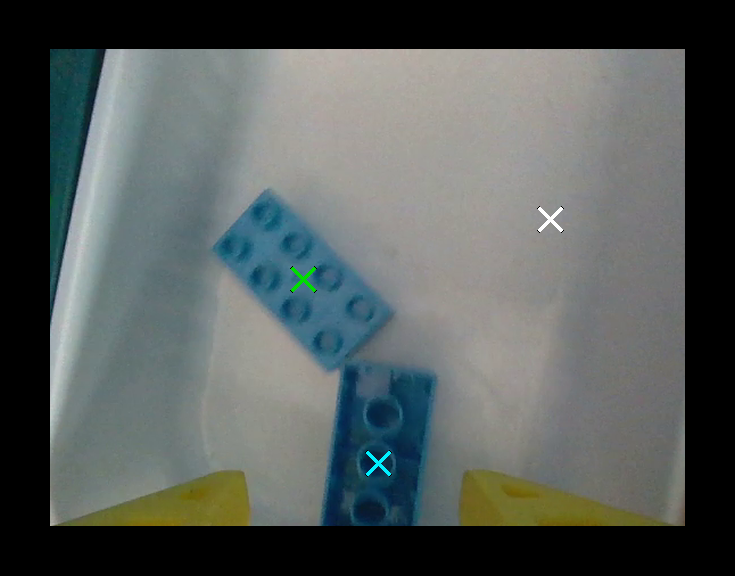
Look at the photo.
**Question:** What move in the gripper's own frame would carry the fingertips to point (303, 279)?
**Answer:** 0.7 in to the left, 0.7 in up, 3.2 in forward

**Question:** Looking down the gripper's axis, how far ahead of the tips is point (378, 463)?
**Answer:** 1.7 in

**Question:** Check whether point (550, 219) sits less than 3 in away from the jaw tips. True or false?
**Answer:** false

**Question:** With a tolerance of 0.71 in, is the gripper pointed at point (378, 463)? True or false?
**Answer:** false

